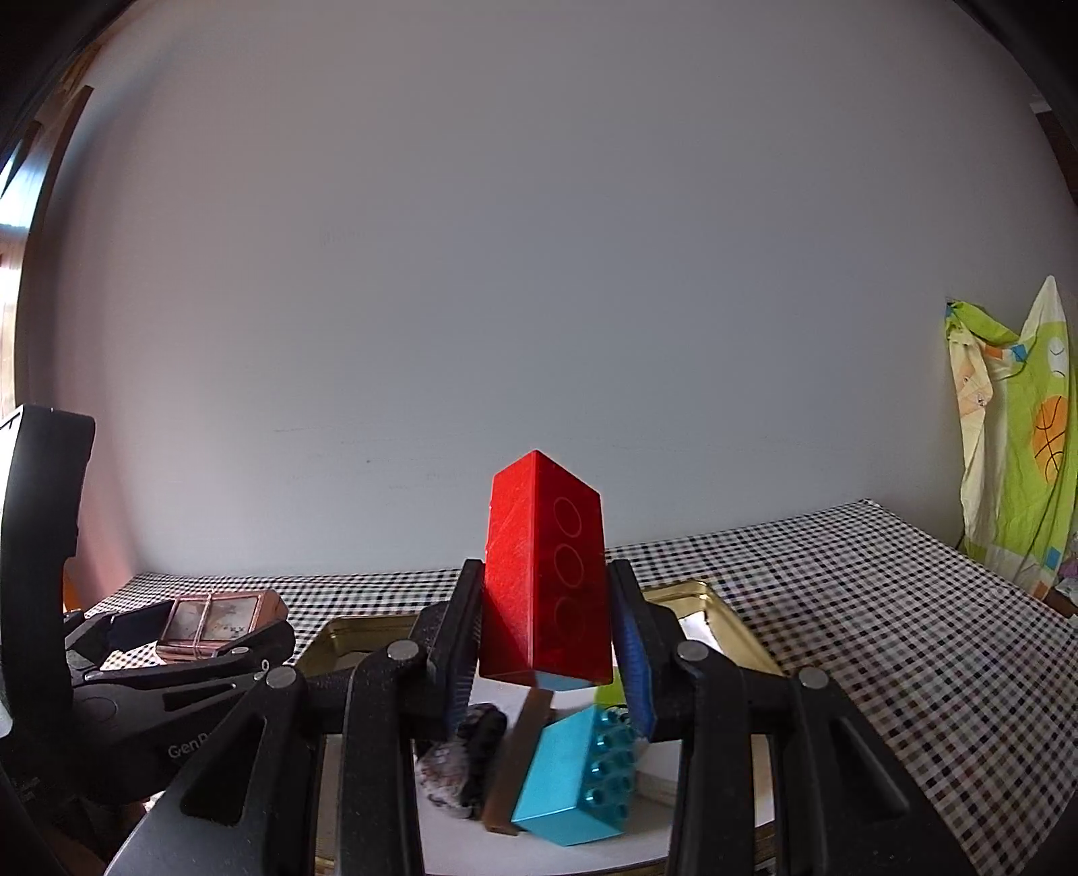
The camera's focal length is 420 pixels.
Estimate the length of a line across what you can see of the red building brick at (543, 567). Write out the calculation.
Real size ≈ 3.4 cm
Edges: (485, 567), (606, 568)
Size in the image = sqrt((606 - 485)^2 + (568 - 567)^2) = 121 px
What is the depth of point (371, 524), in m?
0.450
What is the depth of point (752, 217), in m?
0.364
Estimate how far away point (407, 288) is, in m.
0.387
